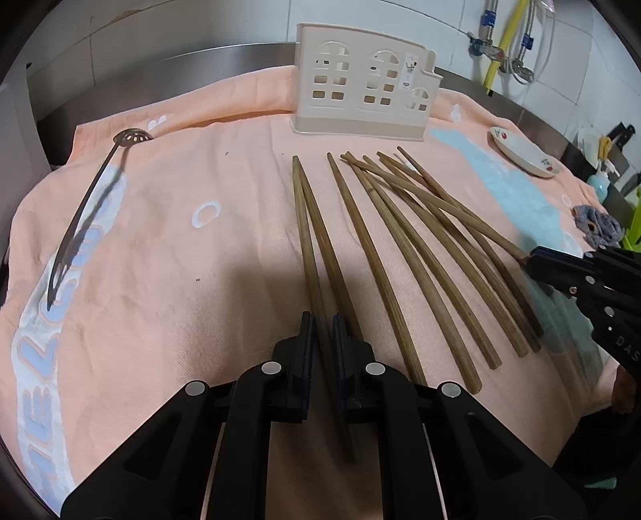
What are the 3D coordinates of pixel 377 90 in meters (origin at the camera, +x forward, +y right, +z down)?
(0.238, 0.065, -0.200)

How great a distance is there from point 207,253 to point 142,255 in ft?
0.169

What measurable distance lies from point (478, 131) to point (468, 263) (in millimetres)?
432

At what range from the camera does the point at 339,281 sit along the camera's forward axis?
0.469 ft

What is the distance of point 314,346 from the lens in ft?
0.387

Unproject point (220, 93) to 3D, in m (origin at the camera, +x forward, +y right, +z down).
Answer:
(0.263, -0.141, -0.230)

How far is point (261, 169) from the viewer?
211mm

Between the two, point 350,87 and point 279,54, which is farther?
point 279,54

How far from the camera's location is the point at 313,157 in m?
0.234

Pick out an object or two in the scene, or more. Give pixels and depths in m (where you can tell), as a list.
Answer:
- slotted metal spoon (75, 219)
- beige plastic utensil holder (361, 80): 0.226 m
- peach towel (168, 240): 0.148 m
- small white dish (521, 152)

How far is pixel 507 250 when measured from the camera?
0.589 ft

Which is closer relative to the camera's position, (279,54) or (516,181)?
(279,54)

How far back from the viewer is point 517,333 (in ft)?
0.409

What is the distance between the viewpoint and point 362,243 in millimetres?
164

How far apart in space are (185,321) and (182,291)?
20 millimetres

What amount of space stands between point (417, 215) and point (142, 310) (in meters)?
0.211

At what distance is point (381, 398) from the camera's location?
2.57 inches

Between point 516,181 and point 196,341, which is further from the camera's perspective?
point 516,181
